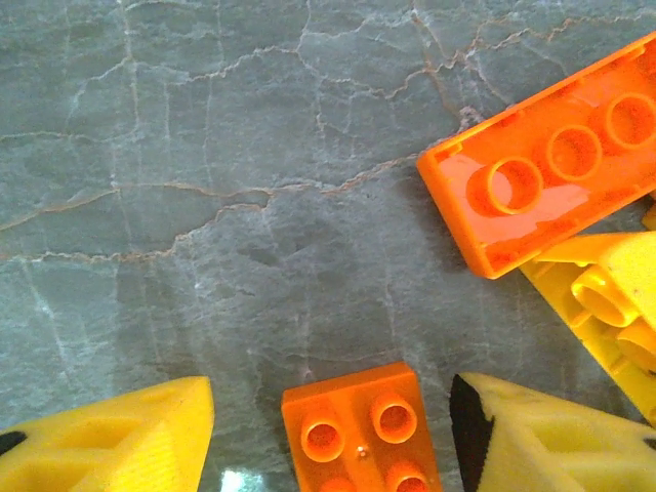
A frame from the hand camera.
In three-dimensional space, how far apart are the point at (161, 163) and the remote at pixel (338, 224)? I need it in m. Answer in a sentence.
I'd need a view that shows the remote, and this one doesn't.
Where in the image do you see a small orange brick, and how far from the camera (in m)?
(364, 431), 0.091 m
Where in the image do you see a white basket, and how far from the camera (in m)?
No white basket in view, so I can't say.
